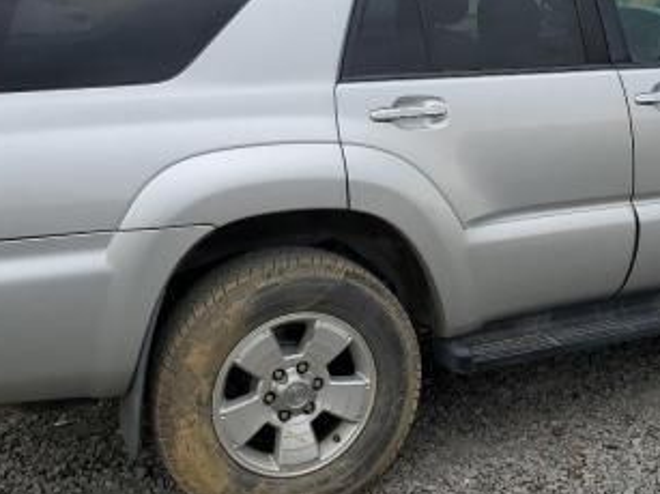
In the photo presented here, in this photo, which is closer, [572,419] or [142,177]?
[142,177]

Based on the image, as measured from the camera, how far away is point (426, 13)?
11.3ft

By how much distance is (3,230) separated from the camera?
3024 millimetres

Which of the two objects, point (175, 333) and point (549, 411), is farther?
point (549, 411)

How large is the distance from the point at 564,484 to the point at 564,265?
0.70m

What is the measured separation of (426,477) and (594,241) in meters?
0.95

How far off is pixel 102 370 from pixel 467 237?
1142 millimetres

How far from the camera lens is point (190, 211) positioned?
3103 millimetres

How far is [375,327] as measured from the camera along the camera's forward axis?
3357 millimetres

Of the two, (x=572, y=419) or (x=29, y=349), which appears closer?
(x=29, y=349)

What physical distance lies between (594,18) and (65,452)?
2367 millimetres

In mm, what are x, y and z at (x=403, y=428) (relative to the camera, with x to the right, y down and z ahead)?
(232, 566, 3484)

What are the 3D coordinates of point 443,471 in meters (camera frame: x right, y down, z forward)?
(0.38, 0.74, 3.66)

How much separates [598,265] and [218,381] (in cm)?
130

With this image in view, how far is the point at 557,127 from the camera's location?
3.48 m

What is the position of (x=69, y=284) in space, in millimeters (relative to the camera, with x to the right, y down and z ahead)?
(-690, 96, 3076)

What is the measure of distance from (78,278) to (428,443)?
55.7 inches

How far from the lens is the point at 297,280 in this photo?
3260 mm

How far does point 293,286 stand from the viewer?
3253mm

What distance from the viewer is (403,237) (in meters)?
3.38

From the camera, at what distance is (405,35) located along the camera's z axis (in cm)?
341
